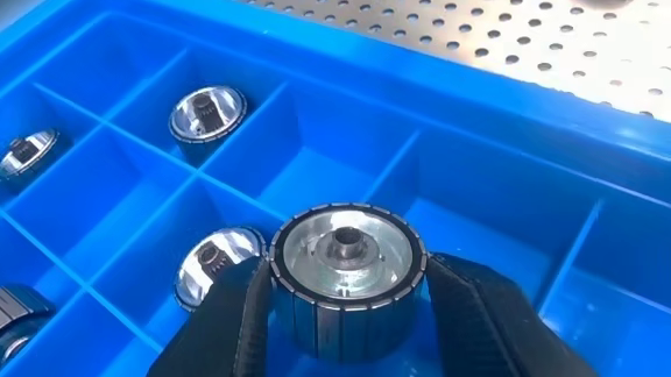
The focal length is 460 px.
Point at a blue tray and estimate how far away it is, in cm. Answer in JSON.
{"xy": [346, 111], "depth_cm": 16.1}
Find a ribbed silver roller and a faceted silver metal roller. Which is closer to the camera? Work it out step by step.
Ribbed silver roller: pixel (30, 155), depth ≈ 19.5 cm
Faceted silver metal roller: pixel (348, 262), depth ≈ 11.0 cm
Compare the depths: 11.0 < 19.5
Answer: faceted silver metal roller
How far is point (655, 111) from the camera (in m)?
0.19
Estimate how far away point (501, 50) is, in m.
0.23
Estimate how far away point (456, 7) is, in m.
0.26
